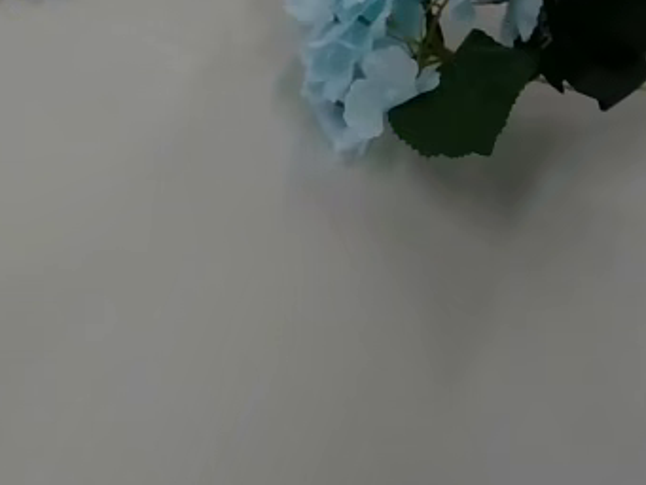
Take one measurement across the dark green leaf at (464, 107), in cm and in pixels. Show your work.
True size ~ 7.7 cm
Edges: (420, 152), (523, 51)
Apparent size = sqrt((523 - 420)**2 + (152 - 51)**2) = 144 px
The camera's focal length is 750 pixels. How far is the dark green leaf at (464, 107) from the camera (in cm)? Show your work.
Distance = focal length * true size / apparent size = 750 * 7.7 / 144 = 40.1 cm
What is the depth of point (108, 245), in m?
0.416
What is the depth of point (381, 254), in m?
0.434
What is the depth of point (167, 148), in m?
0.449
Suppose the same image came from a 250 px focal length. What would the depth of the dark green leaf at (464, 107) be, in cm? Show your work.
Distance = focal length * true size / apparent size = 250 * 7.7 / 144 = 13.4 cm
